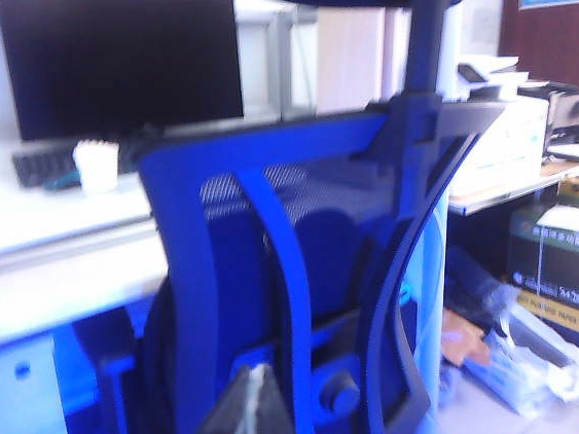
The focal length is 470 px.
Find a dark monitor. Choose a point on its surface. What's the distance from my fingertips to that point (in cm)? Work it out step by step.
Where the fingertips would meet: pixel (257, 375), depth: about 9.5 cm
Dark monitor: pixel (119, 58), depth: about 103.4 cm
Forward = object depth - fingertip depth = 103.4 - 9.5 = 93.9 cm
Right of the fingertips: about -39.4 cm
Down from the fingertips: about -32.5 cm
Total distance = sqrt(forward^2 + right^2 + down^2) = sqrt(93.9^2 + (-39.4)^2 + (-32.5)^2) = 106.9 cm
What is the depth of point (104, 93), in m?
1.035
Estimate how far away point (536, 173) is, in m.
1.271
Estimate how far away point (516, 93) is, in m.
1.300
